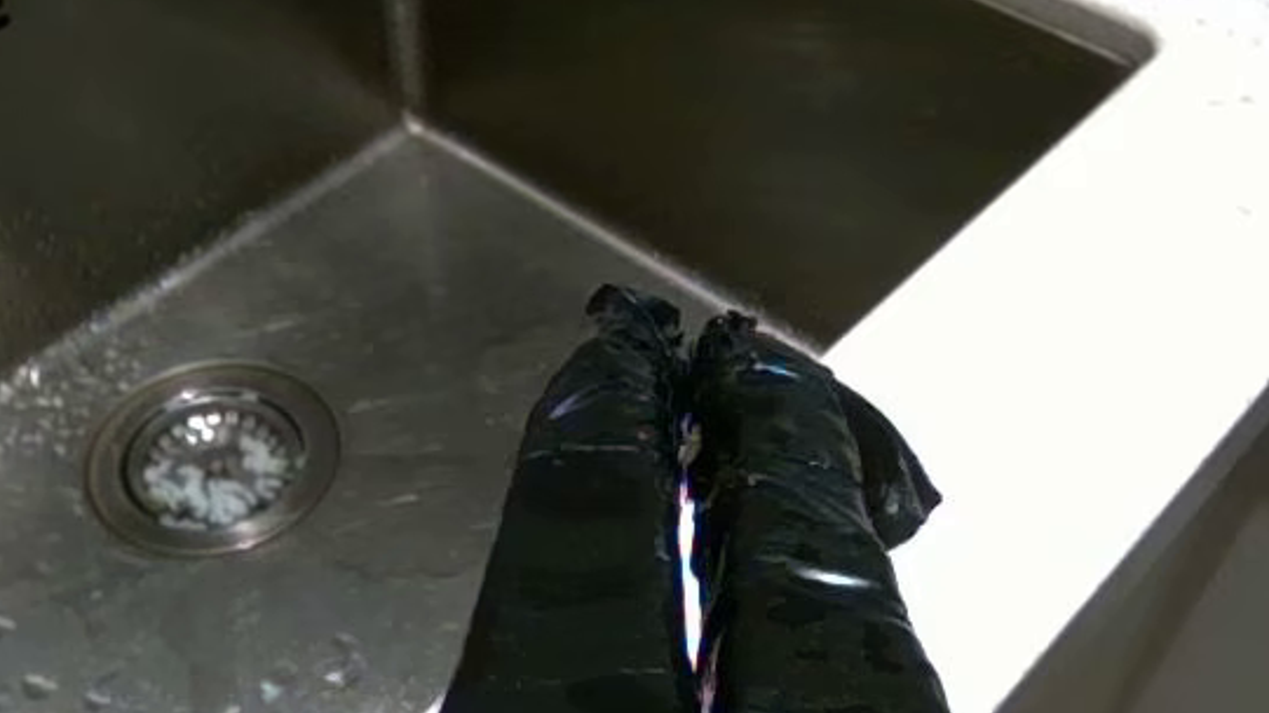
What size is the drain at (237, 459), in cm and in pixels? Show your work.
Real size ≈ 11.4 cm
Edge pixels: (85, 459), (336, 459)
Size in pixels = 336 - 85 = 251 px
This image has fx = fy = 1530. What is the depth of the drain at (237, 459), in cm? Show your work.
Distance = focal length · real size / size in pixels = 1530 · 11.4 / 251 = 69.5 cm
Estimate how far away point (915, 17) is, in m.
0.59
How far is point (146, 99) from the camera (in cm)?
70.9
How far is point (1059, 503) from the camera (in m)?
0.39
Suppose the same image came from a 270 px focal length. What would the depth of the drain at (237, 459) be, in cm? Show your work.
Distance = focal length · real size / size in pixels = 270 · 11.4 / 251 = 12.3 cm
